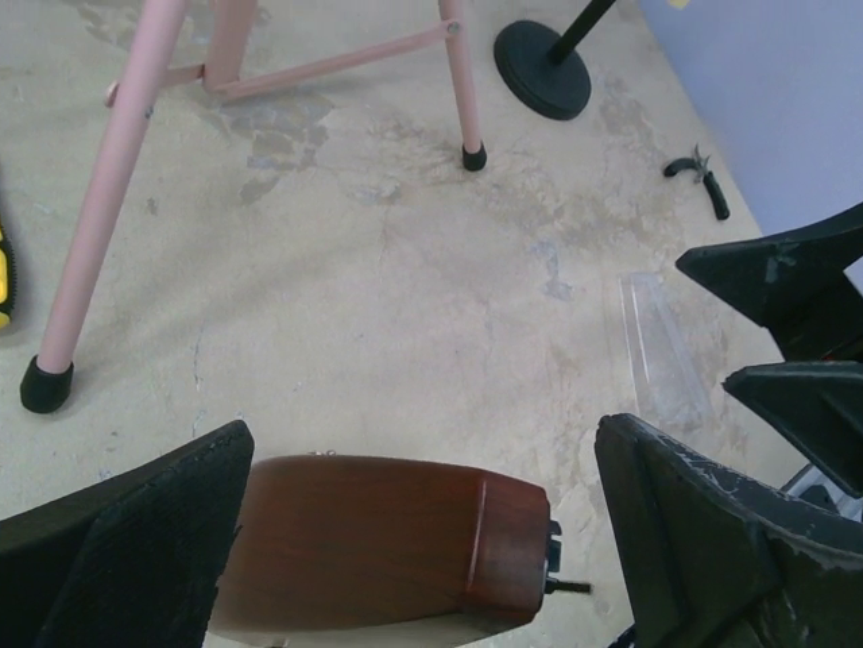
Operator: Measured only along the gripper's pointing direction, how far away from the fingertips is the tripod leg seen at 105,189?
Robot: 11.5 cm
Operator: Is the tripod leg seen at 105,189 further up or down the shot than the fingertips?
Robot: up
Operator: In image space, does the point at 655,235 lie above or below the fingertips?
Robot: above
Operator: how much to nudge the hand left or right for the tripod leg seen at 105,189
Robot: left by 13.5 cm
